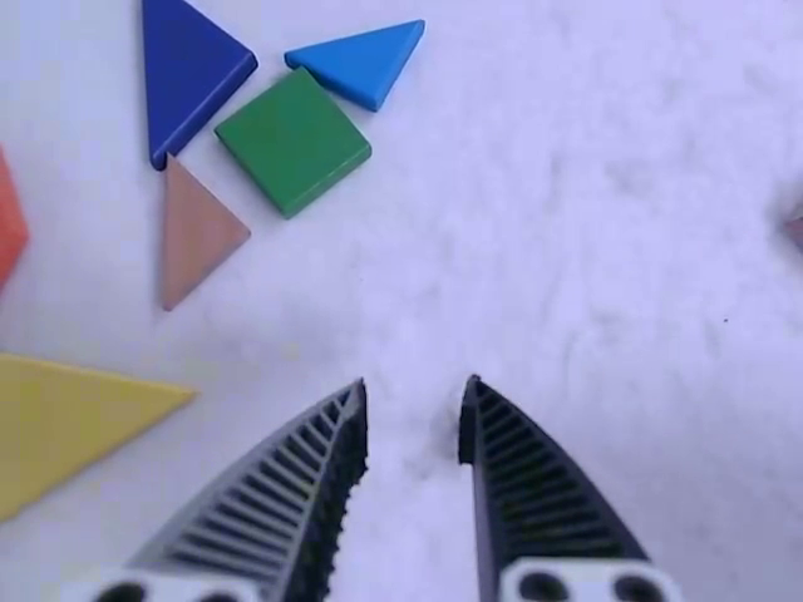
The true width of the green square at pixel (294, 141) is 3.6 centimetres.
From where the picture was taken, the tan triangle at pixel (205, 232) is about 17.7 centimetres away.
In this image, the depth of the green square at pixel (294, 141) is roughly 18.1 centimetres.
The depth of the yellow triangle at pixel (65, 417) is 16.6 centimetres.
